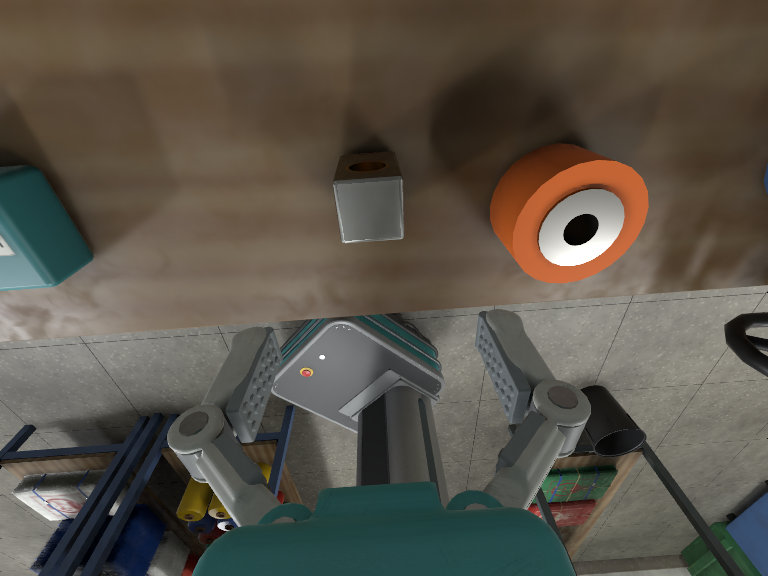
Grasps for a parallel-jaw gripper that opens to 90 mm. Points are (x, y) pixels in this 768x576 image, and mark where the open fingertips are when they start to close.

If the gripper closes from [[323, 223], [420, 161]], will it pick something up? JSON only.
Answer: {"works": true}

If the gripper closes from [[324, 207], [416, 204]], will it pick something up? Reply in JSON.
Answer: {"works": true}

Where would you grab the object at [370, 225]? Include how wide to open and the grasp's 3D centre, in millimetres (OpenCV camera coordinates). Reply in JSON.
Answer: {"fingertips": [[324, 199], [415, 190]], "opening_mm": 66, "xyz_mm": [-10, -66, 239]}

